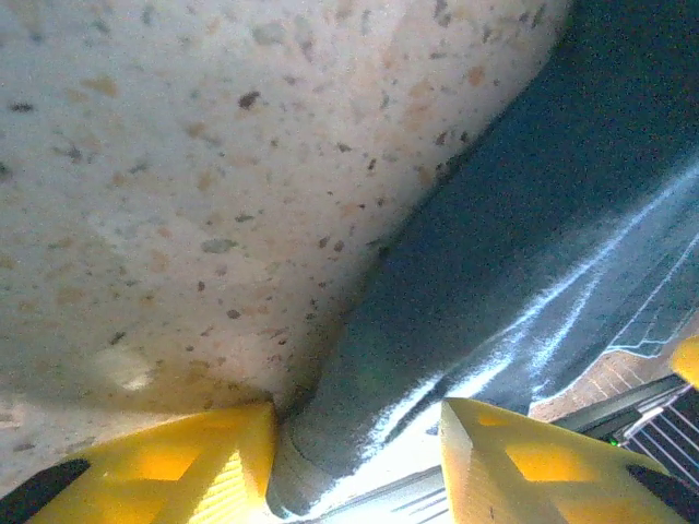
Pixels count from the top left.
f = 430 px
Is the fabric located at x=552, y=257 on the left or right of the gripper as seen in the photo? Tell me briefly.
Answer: Right for the fabric located at x=552, y=257.
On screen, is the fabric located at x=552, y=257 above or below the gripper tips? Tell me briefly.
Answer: The fabric located at x=552, y=257 appears above the gripper tips in the picture.
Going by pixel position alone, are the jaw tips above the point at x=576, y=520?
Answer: Yes.
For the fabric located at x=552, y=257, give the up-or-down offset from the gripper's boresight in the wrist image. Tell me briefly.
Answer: A correction of 0.043 meters up.
